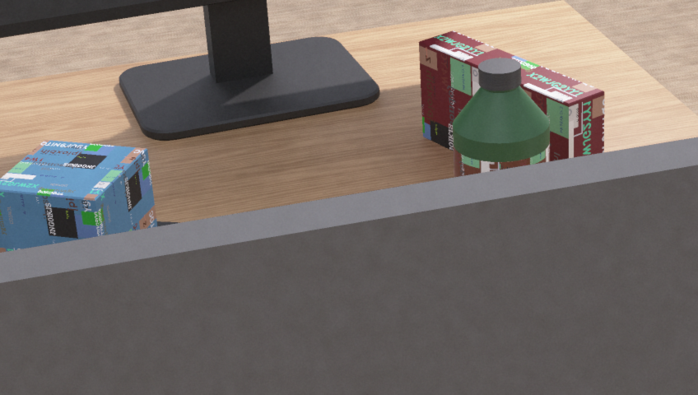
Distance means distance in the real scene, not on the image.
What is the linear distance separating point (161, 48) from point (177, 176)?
275.9cm

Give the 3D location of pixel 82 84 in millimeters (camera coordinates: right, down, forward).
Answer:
(-255, -108, 1543)

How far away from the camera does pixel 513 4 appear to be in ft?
13.737

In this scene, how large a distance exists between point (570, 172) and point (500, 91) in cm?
60.6

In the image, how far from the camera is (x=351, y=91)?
1459mm

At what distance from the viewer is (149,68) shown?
60.71 inches

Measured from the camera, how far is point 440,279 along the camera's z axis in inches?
20.44

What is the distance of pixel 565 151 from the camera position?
1.228 m

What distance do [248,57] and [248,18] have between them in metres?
0.038

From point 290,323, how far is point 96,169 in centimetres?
40.0

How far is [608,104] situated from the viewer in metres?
1.423

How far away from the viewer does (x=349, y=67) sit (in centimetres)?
151.4

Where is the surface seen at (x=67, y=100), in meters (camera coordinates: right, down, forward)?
(-0.264, -0.091, 1.508)

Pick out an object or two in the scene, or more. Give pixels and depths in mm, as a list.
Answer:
- monitor (219,77): 1496 mm

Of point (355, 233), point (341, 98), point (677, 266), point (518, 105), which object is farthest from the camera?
point (341, 98)

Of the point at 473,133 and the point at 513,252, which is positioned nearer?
the point at 513,252

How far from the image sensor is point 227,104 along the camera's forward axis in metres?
1.451

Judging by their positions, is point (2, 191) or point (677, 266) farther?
point (2, 191)
